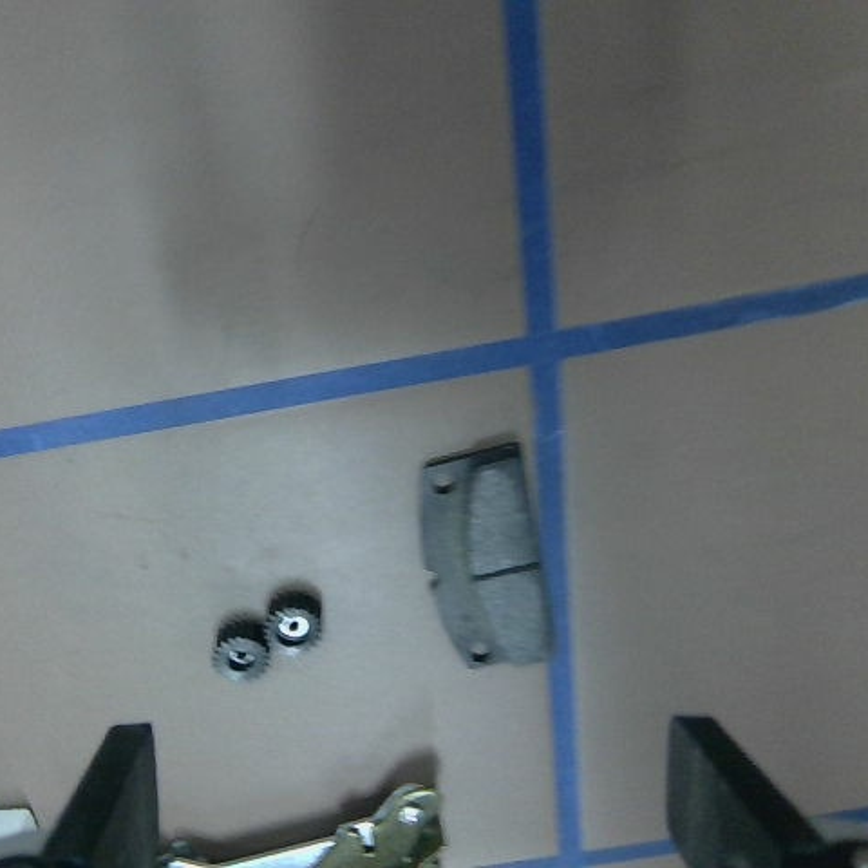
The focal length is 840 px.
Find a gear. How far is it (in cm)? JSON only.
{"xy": [241, 655], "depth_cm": 31.4}
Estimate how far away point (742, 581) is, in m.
0.32
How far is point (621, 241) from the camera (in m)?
0.26
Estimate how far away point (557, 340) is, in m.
0.28
